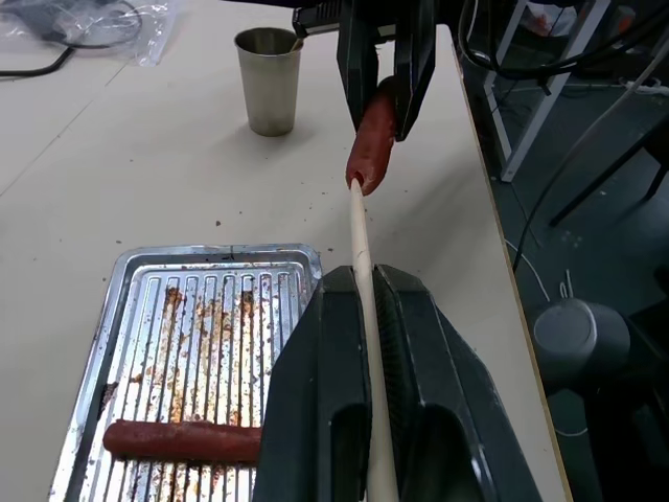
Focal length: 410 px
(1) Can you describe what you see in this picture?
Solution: A black gripper holds a pale wooden stick against a reddish-brown sausage held by another gripper, above a light tabletop with a metal cup and a stained metal tray holding another sausage.
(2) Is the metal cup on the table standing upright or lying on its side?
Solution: The metal cup is standing upright.
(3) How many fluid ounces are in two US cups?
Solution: There are 16 US fluid ounces in two US cups.
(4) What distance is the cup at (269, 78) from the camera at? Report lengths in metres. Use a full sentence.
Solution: The distance between the lens and the cup at (269, 78) is 0.375 metres.
